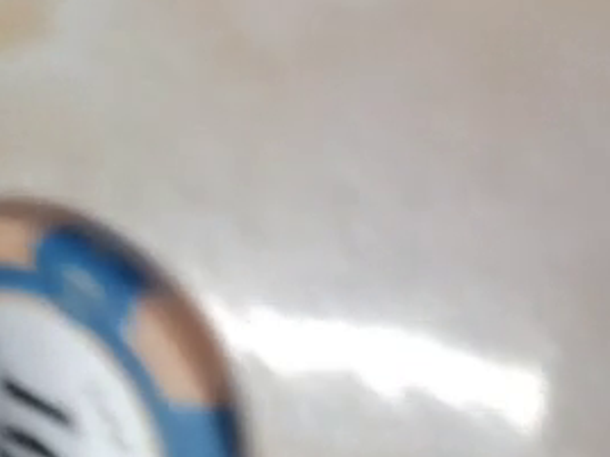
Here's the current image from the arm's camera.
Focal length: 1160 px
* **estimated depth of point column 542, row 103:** 3.1 in
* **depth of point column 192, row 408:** 3.8 in
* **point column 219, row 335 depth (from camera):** 3.8 in
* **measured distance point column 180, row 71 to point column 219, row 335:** 0.9 in
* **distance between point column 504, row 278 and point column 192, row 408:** 1.2 in
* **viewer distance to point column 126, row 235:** 3.8 in
